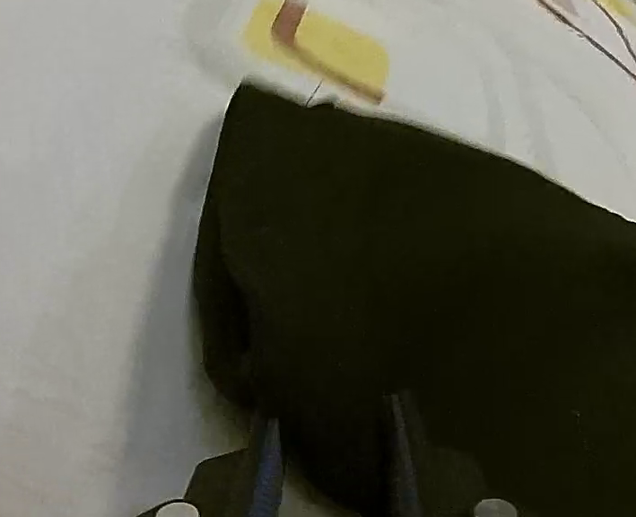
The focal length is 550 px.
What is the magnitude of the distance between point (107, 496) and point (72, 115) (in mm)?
140

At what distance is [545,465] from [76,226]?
0.192 meters

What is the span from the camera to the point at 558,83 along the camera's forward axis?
0.430 metres

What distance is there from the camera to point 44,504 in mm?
123

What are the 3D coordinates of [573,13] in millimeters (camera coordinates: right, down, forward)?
(330, -323, 612)

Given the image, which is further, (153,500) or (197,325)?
(197,325)

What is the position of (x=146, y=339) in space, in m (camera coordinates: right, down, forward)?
(-0.053, 0.025, 0.163)

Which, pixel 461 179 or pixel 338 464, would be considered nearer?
pixel 338 464

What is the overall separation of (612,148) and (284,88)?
0.992 feet

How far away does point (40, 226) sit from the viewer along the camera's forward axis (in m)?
0.165

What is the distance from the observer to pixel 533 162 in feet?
1.080

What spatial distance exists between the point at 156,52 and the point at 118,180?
0.081m

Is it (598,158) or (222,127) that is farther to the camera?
(598,158)

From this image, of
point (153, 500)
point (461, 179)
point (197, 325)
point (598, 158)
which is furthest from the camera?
point (598, 158)

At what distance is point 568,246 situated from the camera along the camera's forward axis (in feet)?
0.830

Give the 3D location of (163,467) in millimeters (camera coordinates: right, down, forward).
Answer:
(-44, 59, 144)

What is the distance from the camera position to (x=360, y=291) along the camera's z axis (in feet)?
0.624

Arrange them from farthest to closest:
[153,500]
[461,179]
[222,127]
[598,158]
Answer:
[598,158]
[461,179]
[222,127]
[153,500]

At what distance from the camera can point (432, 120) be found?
11.87 inches

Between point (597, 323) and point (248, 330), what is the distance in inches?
6.95

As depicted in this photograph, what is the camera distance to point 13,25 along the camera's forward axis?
0.669 feet

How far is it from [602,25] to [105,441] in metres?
0.796

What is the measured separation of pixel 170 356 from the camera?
6.44 inches
